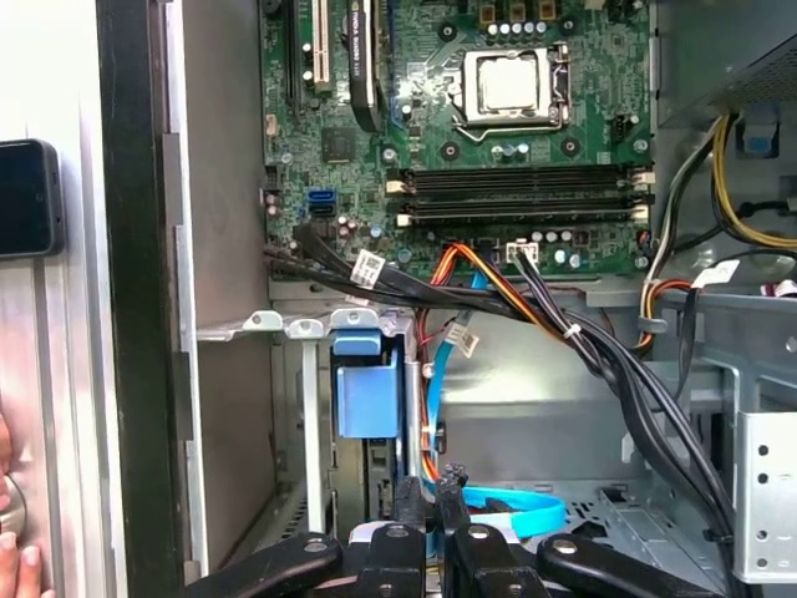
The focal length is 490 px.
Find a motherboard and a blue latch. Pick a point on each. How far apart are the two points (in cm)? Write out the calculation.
Motherboard: at (430, 123), depth ~ 31.1 cm
Blue latch: at (369, 391), depth ~ 18.0 cm
Gap in the image plane ~ 14.9 cm
Depth gap = 31.1 - 18.0 = 13.1 cm
Total distance = sqrt(gap in the image plane**2 + depth gap**2) = sqrt(14.9**2 + 13.1**2) = 19.8 cm
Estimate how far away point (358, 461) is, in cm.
18.6
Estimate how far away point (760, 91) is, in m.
0.255
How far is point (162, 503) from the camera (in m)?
0.169
